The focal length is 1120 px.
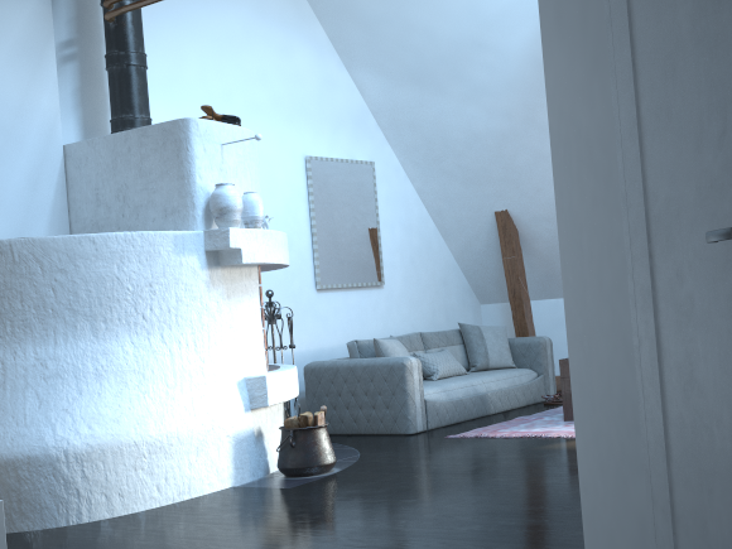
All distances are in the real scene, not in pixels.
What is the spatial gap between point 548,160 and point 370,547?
20.1 ft

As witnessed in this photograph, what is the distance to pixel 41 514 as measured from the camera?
6049mm

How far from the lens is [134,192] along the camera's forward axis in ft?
24.1

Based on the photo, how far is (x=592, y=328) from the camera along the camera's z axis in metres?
3.43

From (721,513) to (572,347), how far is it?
1171mm

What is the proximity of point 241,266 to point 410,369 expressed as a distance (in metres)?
2.04

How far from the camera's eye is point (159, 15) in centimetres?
881

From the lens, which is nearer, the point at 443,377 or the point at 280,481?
the point at 280,481

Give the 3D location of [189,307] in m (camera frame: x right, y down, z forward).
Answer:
(-1.07, 0.20, 6.91)

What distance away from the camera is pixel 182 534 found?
5.53m

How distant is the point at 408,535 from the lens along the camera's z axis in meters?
4.98

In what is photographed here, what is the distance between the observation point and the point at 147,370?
6613 mm

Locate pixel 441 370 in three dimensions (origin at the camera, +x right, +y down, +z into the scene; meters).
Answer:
(0.66, 0.84, 9.78)

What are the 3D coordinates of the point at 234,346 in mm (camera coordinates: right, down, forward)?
(-835, 458, 7175)

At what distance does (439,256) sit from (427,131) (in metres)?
1.47

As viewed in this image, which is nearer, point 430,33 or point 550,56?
point 550,56

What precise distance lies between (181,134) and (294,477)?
2.27m

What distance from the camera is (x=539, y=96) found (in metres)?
9.81

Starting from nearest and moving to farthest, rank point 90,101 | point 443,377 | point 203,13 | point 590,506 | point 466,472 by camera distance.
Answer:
1. point 590,506
2. point 466,472
3. point 90,101
4. point 203,13
5. point 443,377

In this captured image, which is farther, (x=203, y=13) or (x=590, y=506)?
(x=203, y=13)

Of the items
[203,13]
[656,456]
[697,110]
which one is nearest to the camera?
[697,110]

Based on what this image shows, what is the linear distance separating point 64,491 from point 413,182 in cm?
593

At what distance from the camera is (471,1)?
9441 millimetres
